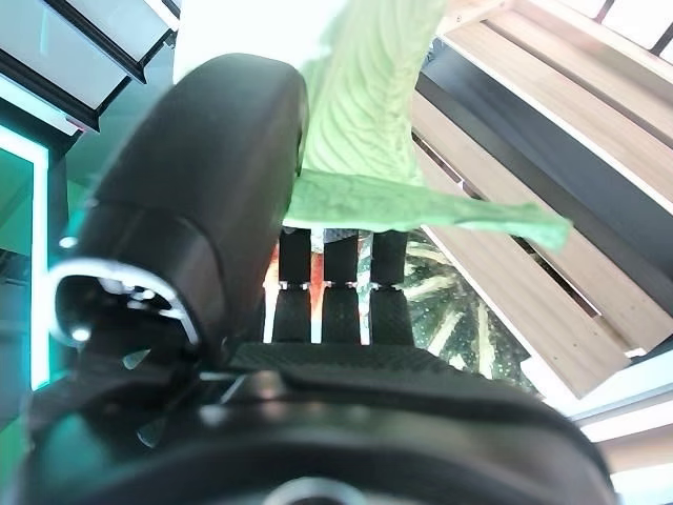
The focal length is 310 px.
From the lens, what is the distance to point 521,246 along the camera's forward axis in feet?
0.950

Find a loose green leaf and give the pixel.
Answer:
(421, 205)
